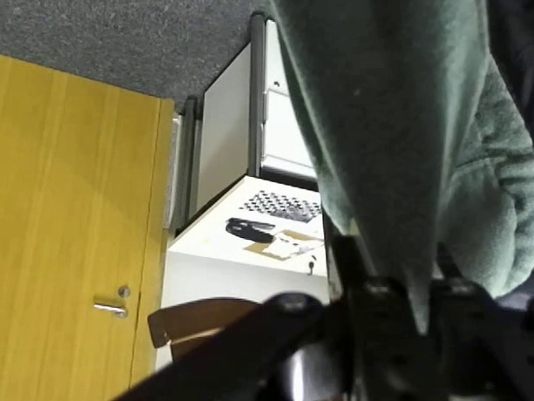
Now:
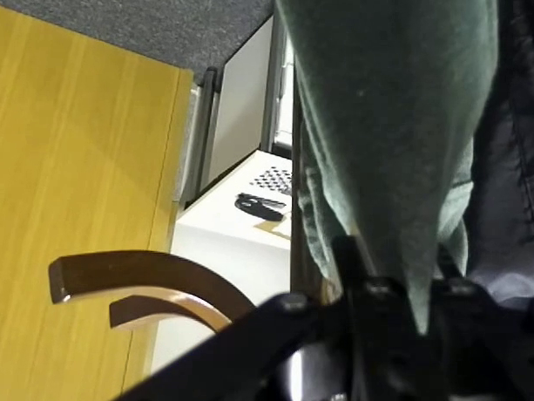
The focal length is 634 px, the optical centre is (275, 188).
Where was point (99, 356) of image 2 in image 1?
[101, 388]
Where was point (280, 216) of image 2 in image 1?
[270, 237]
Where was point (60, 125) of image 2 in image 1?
[47, 162]
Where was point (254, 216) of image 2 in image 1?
[245, 239]
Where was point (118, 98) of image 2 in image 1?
[102, 132]
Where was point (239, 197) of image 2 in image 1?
[230, 222]
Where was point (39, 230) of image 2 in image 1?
[33, 268]
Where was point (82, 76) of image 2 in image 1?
[65, 113]
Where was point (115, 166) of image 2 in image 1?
[104, 200]
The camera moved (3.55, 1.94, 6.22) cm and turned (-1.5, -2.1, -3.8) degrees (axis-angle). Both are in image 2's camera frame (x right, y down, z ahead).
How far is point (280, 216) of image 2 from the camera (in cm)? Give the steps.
Same point in image 1: (270, 237)
Lens distortion: small
Without the rotation = (270, 237) rotated by (1.5, 2.1, 3.8) degrees = (291, 221)
Disparity in x = 291 - 280 = 11 px
Pixels from centre = 291 - 275 = 16 px
Depth = (focal length × move right - pixels from centre × move ahead) / disparity = (634 × 3.55 - 16 × 6.22) / 11 = (2250.7 - 99.52) / 11 = 2151.18 / 11 = 195.6 cm
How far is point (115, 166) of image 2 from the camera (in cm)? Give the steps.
Same point in image 1: (104, 200)
Lens distortion: small
Without the rotation = (104, 200) rotated by (1.5, 2.1, 3.8) degrees = (129, 173)
Disparity in x = 129 - 115 = 14 px
Pixels from centre = 129 - 275 = -146 px
Depth = (focal length × move right - pixels from centre × move ahead) / disparity = (634 × 3.55 - (-146) × 6.22) / 14 = (2250.7 - (-908.12)) / 14 = 3158.82 / 14 = 225.6 cm
